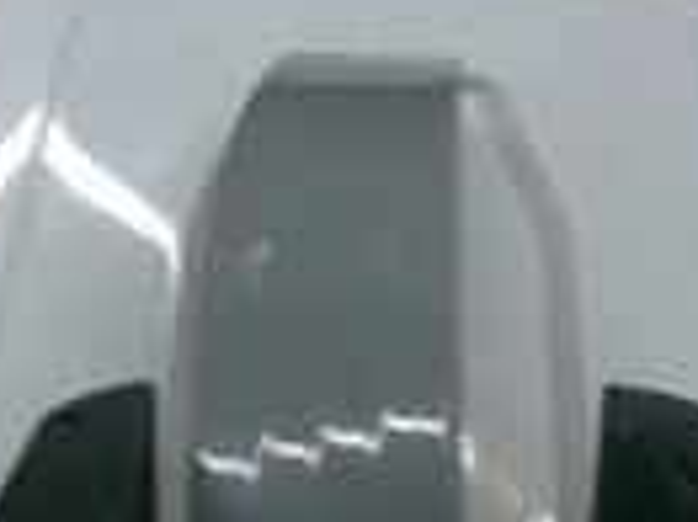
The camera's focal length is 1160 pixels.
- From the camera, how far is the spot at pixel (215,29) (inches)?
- 7.6 in
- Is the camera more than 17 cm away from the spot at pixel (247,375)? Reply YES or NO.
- NO
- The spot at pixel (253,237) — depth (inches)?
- 4.4 in
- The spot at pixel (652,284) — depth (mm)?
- 165 mm
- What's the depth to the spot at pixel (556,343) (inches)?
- 6.2 in
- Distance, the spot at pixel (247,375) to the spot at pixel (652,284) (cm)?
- 8.6 cm
